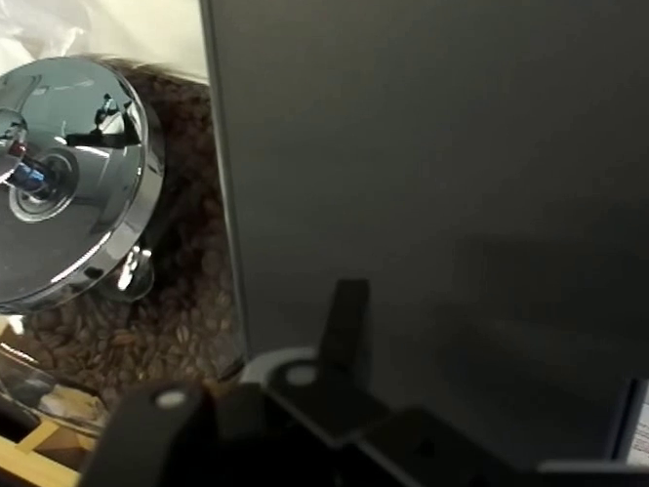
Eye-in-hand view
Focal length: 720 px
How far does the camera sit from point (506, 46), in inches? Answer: Looks like 5.6 in.
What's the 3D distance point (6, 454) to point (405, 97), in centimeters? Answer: I'd say 38.1 cm.
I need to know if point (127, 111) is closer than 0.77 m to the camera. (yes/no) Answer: Yes
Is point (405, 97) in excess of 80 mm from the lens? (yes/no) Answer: Yes
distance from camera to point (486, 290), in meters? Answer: 0.175 m, roughly.
